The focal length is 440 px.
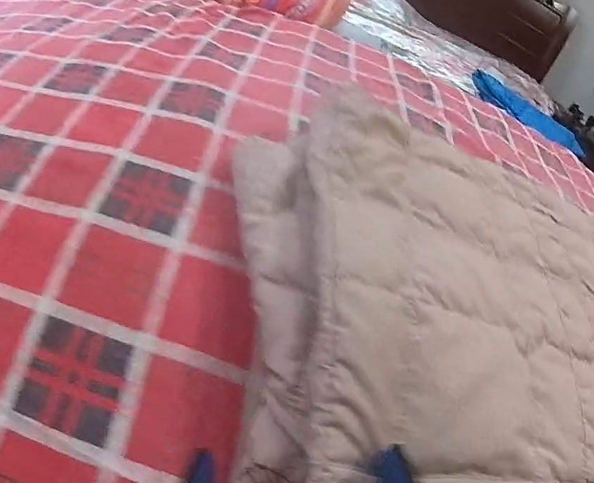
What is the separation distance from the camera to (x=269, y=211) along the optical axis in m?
0.196

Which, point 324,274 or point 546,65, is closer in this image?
point 324,274

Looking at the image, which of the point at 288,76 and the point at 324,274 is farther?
the point at 288,76

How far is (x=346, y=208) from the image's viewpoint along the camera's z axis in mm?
179

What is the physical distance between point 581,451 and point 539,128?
1556 mm

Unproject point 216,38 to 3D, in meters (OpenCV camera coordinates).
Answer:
(-0.075, -0.198, 0.382)

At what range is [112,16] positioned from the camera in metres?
0.377

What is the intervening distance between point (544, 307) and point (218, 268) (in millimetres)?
153

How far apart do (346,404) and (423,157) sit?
0.524 ft

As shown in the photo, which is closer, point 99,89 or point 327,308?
point 327,308

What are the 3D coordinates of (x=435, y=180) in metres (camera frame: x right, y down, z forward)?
(0.072, -0.034, 0.221)

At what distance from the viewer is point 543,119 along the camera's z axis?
146.1 centimetres

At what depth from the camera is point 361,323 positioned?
0.139m

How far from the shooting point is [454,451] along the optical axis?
119mm

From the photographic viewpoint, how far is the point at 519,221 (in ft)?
0.745

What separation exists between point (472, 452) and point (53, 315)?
0.538 ft

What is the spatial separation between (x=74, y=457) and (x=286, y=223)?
125mm

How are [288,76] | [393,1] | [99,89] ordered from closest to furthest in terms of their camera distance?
[99,89] → [288,76] → [393,1]

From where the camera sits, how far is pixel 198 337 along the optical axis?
0.166m

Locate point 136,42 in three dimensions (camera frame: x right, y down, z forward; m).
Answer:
(-0.136, -0.181, 0.336)

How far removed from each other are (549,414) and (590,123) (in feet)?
8.368

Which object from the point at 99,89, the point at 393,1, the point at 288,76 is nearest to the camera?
the point at 99,89

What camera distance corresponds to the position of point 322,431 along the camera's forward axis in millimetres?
115
